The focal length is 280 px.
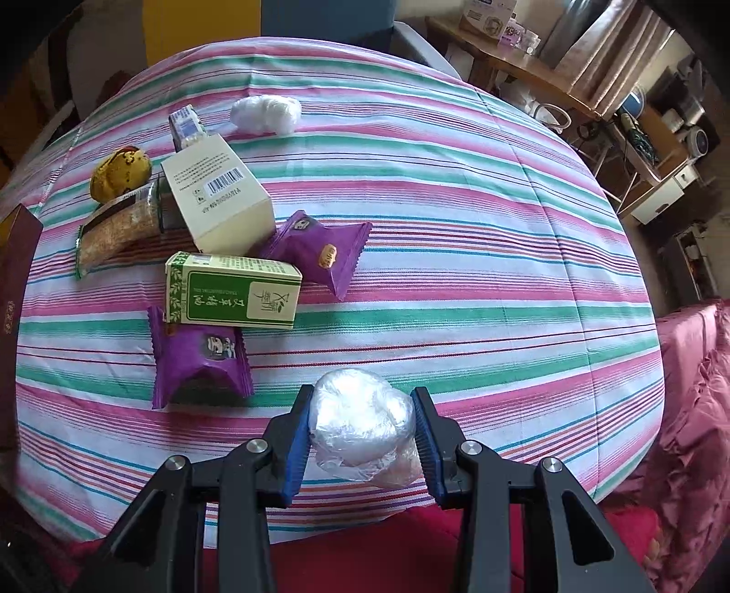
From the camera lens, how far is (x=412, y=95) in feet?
0.913

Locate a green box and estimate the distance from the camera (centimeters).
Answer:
(232, 297), 12.9 centimeters

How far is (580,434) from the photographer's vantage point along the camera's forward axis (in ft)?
0.564

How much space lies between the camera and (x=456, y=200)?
0.744ft

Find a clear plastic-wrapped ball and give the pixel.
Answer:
(360, 424)

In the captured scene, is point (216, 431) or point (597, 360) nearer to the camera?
point (216, 431)

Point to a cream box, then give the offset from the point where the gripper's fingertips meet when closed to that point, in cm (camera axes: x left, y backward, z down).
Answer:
(216, 194), offset (8.8, -0.9, -11.0)

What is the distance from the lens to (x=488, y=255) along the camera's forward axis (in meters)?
0.212

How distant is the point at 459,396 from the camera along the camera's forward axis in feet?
0.559

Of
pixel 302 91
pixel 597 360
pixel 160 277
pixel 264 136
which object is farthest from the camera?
pixel 302 91

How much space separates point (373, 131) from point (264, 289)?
21.7 centimetres

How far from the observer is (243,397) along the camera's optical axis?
153 millimetres

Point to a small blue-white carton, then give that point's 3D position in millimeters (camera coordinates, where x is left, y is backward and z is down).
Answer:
(184, 125), at (149, -156, -162)

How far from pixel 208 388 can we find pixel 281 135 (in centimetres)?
23.6

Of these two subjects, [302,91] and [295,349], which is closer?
[295,349]

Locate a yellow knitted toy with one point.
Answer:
(119, 173)

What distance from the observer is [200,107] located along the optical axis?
23.0cm

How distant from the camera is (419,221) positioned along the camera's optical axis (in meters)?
0.212

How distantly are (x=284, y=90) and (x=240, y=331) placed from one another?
0.308m

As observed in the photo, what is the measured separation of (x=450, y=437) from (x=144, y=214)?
24.3 cm

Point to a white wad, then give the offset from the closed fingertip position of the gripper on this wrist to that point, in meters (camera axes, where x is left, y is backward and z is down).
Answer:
(264, 114), offset (0.093, -0.069, -0.227)

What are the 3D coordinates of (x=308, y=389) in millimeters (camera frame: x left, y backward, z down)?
(24, -116, 30)

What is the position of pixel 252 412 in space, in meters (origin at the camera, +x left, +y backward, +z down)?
(0.065, -0.150, 0.055)
